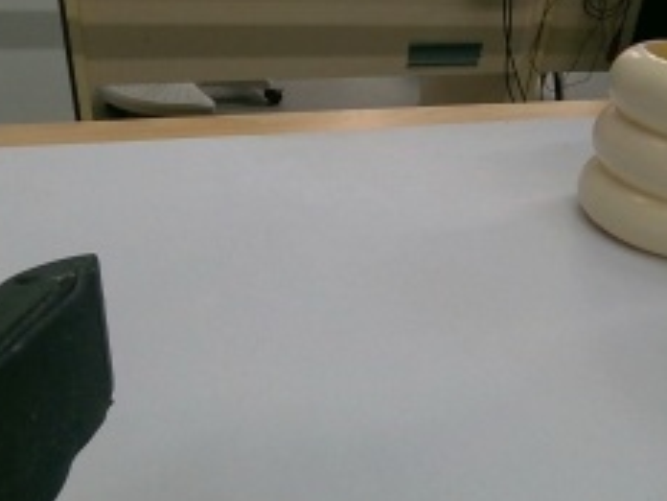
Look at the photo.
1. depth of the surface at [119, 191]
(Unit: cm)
35.9cm.
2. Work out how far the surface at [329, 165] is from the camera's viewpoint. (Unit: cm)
41.0cm.
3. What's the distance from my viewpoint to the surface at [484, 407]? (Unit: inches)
9.3in.
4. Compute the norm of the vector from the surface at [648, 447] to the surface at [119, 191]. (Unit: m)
0.292m.
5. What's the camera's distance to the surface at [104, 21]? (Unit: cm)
131.2cm.
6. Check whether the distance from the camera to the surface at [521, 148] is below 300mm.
No.
